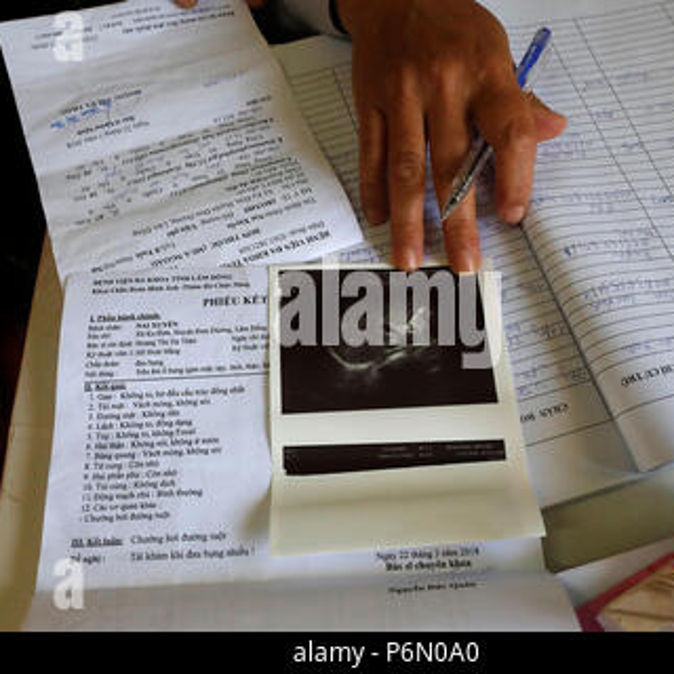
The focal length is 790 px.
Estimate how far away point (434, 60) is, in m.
0.416
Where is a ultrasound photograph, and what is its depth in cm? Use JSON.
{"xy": [386, 354], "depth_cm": 36.4}
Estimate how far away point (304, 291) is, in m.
0.381
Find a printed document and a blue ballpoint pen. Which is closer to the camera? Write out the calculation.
Printed document: at (213, 487), depth ≈ 33.8 cm
Blue ballpoint pen: at (487, 148), depth ≈ 40.6 cm
Compare the depths: 33.8 < 40.6
Closer to the camera: printed document
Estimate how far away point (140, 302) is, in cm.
37.5
